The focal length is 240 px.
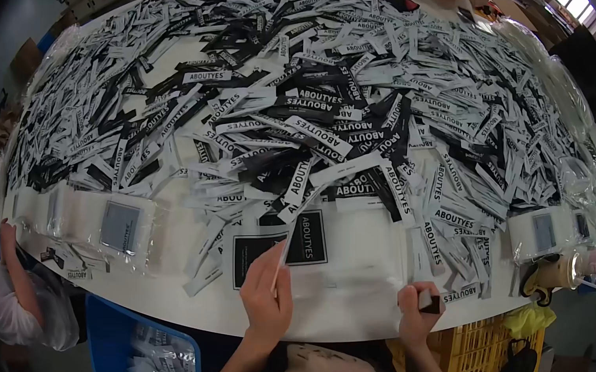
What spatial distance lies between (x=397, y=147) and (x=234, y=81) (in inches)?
14.89

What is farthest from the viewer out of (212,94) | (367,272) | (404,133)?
(212,94)

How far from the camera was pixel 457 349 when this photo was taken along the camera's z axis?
0.377 meters

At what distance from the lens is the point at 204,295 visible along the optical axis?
1.174 feet

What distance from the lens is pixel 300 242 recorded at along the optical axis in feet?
1.189

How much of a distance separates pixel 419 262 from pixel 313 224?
0.665 ft

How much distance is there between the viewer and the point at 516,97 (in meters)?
0.487

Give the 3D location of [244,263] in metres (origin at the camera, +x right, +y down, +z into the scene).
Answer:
(-0.083, 0.118, 0.352)

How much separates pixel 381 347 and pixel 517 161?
1.772 ft

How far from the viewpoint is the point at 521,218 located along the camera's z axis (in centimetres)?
35.7

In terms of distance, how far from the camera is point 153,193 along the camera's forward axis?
41.3 cm

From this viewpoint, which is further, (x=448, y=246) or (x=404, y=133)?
(x=404, y=133)

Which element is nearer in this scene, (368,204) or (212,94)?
(368,204)

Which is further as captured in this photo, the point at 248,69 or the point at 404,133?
the point at 248,69

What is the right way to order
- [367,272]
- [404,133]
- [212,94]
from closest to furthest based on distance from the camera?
[367,272], [404,133], [212,94]

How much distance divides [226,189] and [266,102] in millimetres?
192

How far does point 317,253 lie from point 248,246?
0.350ft

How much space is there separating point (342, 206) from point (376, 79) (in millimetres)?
288

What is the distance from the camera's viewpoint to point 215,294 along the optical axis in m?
0.359

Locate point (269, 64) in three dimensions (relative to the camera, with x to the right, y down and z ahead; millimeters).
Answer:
(-70, -276, 502)

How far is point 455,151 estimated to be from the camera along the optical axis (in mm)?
442

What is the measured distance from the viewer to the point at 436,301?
0.246 meters

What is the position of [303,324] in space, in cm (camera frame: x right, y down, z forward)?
(0.3, 22.0, 34.1)
